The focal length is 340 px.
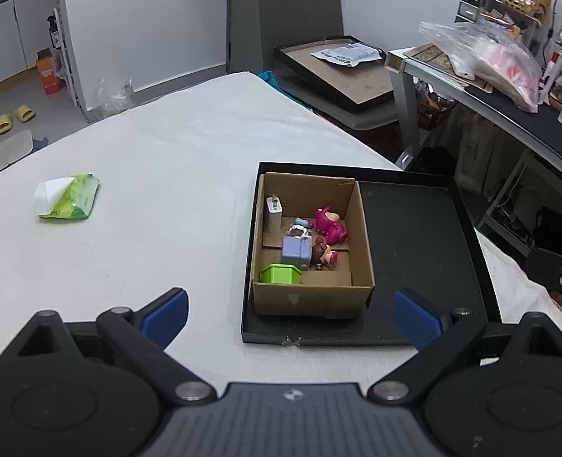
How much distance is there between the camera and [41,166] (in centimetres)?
64.7

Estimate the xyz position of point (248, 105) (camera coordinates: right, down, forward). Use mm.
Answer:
(-85, -315, 831)

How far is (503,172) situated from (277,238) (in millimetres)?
713

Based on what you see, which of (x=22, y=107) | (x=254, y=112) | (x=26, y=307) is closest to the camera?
(x=26, y=307)

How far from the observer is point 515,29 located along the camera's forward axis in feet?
1.836

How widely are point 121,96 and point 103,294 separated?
1336 millimetres

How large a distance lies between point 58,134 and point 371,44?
61.67 inches

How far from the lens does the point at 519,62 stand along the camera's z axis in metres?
0.523

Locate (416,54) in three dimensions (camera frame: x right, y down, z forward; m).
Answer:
(0.290, -0.369, 0.614)

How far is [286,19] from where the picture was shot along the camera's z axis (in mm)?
978

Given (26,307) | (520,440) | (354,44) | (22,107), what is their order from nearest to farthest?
(520,440)
(26,307)
(354,44)
(22,107)

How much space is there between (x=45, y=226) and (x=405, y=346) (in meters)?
0.664

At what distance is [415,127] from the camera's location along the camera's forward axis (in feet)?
2.809

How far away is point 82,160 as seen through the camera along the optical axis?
0.666 m

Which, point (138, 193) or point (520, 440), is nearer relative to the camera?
point (520, 440)

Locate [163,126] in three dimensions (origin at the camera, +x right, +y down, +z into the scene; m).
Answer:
(-0.285, -0.243, 0.758)

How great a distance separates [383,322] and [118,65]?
1.683 meters

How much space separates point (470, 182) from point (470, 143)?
113 mm

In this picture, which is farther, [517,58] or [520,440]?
[517,58]

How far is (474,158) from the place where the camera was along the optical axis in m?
0.836

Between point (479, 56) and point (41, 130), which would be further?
point (41, 130)

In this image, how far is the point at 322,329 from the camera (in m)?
0.460

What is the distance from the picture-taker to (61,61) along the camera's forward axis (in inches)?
60.81
